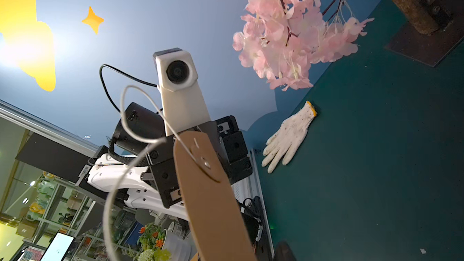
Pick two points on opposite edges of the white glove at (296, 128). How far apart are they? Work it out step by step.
Real size ≈ 22.2 cm
Endpoints: (266, 165), (314, 108)
Size in pixels = √((314 − 266)² + (165 − 108)²) = 75 px
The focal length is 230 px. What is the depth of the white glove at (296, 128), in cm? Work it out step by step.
Distance from the camera = focal length × real size / size in pixels = 230 × 22.2 / 75 = 68.1 cm
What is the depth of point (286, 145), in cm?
68.6
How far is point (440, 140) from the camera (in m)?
0.349
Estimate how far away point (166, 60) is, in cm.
21.0
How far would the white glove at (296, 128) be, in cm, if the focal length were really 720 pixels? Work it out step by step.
Distance from the camera = focal length × real size / size in pixels = 720 × 22.2 / 75 = 213.1 cm
